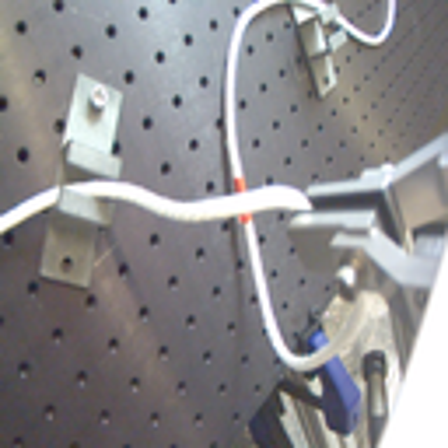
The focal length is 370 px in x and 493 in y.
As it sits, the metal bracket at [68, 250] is 3 cm tall.
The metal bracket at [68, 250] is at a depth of 19 cm.
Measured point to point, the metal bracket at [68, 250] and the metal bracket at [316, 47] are 25 cm apart.
